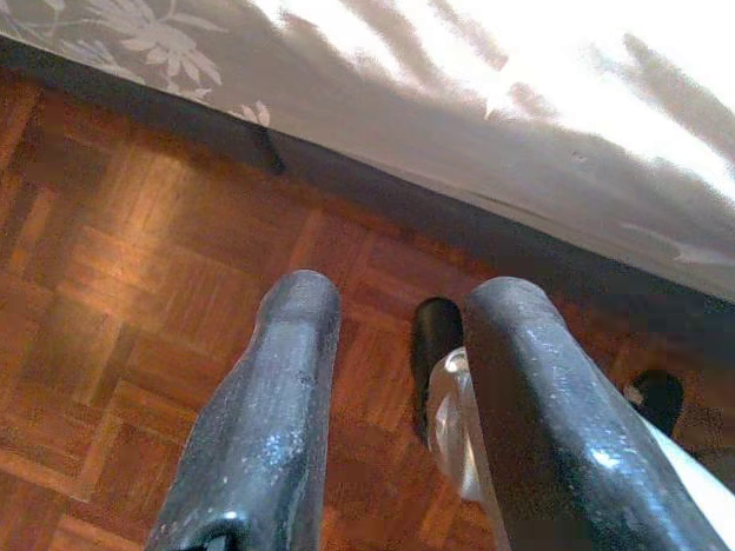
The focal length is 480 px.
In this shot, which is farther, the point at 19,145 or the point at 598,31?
the point at 19,145

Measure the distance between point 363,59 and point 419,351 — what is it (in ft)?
1.410

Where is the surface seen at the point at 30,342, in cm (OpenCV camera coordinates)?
(-48.4, 9.5, 67.0)

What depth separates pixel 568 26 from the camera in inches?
9.21

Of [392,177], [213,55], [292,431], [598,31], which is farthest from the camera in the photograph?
[392,177]

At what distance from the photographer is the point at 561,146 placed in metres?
0.255

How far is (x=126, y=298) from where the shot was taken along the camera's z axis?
2.187 ft

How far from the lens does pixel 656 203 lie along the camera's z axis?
0.262 metres

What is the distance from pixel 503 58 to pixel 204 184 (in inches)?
20.40

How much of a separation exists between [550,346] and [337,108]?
0.245 metres

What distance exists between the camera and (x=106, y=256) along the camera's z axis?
0.669m

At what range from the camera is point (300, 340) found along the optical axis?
0.072 metres

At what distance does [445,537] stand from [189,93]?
643 mm

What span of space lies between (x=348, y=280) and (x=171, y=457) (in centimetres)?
35.8

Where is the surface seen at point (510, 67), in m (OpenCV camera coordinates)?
(0.075, -0.108, 0.242)

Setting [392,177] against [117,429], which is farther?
[117,429]

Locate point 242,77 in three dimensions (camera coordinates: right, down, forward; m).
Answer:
(-0.079, -0.126, 0.297)

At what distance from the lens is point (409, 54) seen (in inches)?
9.87

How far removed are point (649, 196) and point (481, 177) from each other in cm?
9.6

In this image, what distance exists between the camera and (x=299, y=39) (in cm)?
26.2

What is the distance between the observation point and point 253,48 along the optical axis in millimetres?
273

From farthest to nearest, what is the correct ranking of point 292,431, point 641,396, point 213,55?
1. point 641,396
2. point 213,55
3. point 292,431

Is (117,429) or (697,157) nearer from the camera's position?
(697,157)
